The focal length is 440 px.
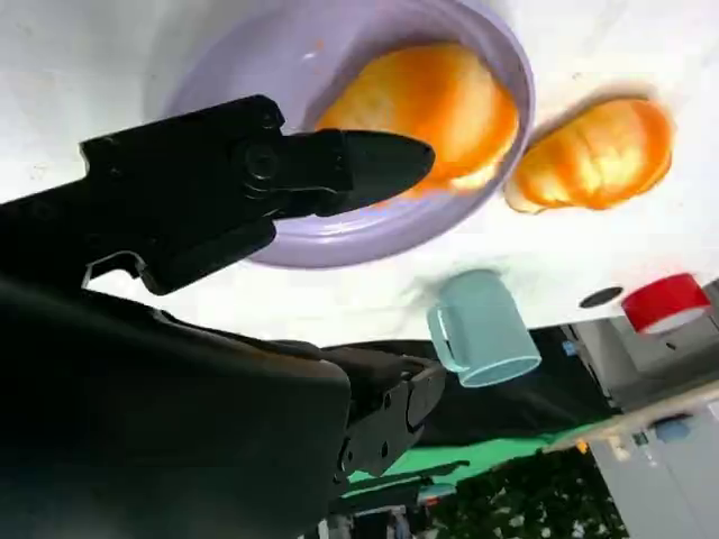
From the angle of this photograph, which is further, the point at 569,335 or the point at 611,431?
the point at 611,431

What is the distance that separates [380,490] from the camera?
110.6cm

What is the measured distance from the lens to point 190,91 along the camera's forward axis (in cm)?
19.8

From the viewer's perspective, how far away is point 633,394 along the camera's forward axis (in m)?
1.712

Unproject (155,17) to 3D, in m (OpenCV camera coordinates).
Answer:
(-0.081, -0.102, 0.173)

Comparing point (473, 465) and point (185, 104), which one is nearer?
point (185, 104)

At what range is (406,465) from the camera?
86.3 cm

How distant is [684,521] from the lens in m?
1.824

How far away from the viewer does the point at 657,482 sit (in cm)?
189.5

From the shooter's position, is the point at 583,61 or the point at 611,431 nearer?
the point at 583,61

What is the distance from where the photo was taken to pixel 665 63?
0.254 metres

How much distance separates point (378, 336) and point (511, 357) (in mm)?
165

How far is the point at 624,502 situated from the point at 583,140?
7.826ft

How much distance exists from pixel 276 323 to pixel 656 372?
70.56 inches

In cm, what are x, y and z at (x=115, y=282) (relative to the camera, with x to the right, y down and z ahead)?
(-16.5, 0.6, 29.4)

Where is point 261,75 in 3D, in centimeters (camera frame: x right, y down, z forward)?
(-4.6, -9.2, 20.2)

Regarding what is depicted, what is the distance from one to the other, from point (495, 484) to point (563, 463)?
58.2 centimetres

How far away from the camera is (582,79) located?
0.251 m

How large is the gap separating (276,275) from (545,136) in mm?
220

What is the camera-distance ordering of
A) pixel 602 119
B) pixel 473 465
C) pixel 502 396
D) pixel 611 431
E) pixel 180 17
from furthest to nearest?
pixel 611 431 > pixel 473 465 > pixel 502 396 > pixel 602 119 > pixel 180 17

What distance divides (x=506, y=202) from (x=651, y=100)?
0.111m

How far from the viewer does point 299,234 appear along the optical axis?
0.296 m

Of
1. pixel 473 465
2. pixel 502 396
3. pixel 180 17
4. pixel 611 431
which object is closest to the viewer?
pixel 180 17
